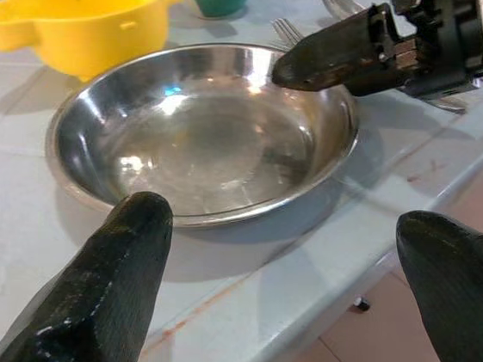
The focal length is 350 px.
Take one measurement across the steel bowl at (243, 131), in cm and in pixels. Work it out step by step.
Physical span ~ 15.7 cm
Opposite edges: (46, 151), (355, 120)
Span in pixels = sqrt((355 - 46)**2 + (151 - 120)**2) = 311 px
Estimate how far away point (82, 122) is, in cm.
20.2
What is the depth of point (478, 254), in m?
0.070
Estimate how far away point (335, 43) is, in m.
0.174
